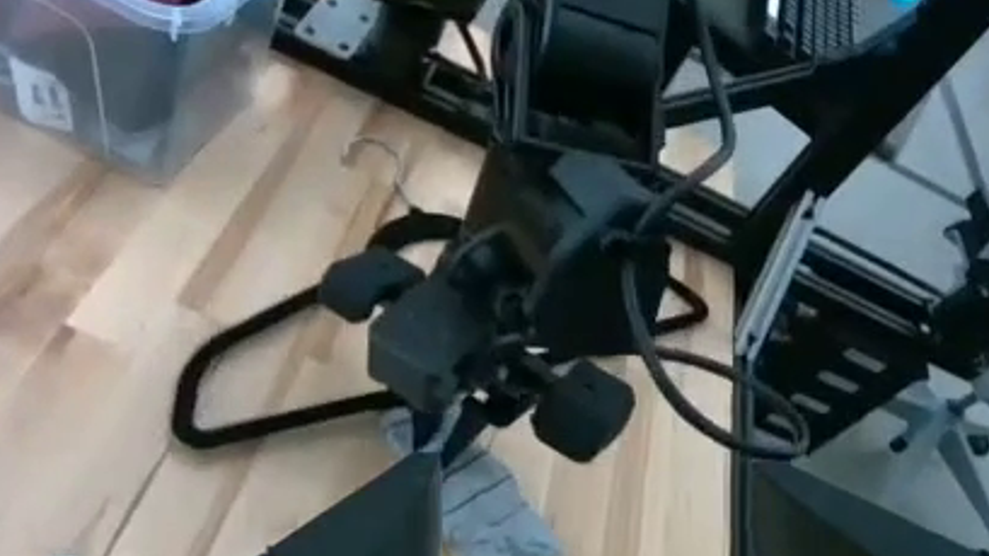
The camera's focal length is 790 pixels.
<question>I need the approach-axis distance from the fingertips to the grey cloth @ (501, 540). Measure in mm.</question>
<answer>Roughly 307 mm ahead of the tips.</answer>
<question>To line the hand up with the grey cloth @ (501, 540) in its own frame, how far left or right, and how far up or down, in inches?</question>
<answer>Shift 1.0 in to the left and 8.2 in down.</answer>
